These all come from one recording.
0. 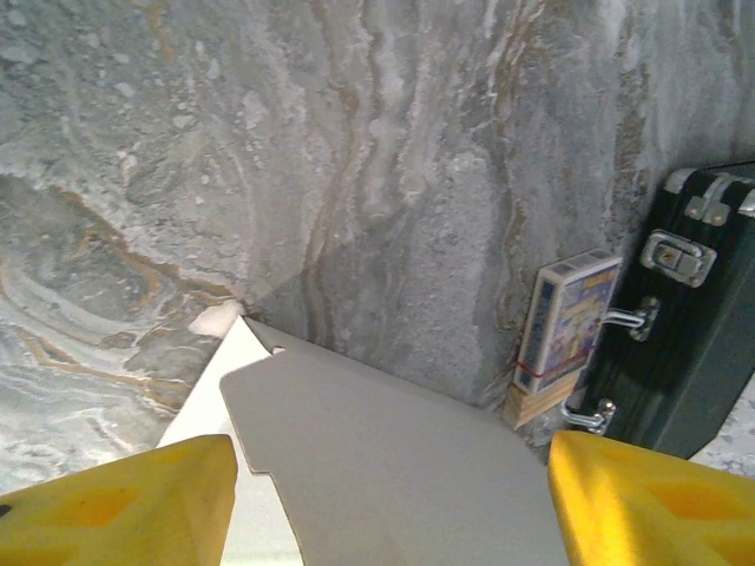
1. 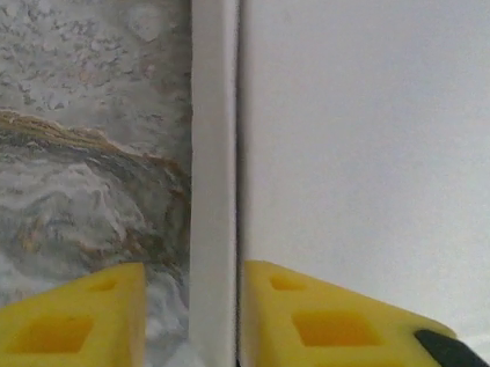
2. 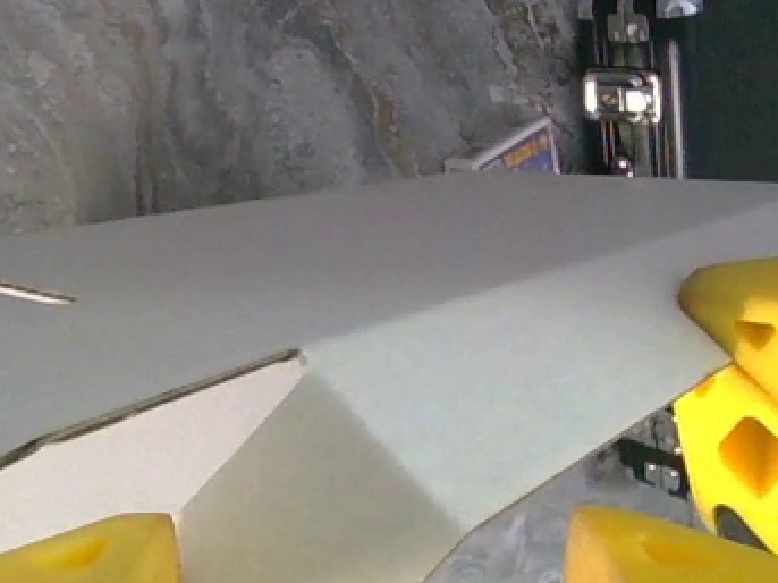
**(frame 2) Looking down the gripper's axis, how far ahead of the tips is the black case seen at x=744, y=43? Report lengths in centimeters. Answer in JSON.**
{"result_cm": 37.3}

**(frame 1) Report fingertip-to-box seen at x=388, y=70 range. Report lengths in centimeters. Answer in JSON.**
{"result_cm": 8.6}

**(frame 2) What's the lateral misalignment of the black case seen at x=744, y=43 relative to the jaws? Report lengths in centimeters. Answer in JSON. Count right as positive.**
{"right_cm": 19.0}

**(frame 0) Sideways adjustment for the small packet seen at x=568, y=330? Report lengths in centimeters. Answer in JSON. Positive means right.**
{"right_cm": 11.2}

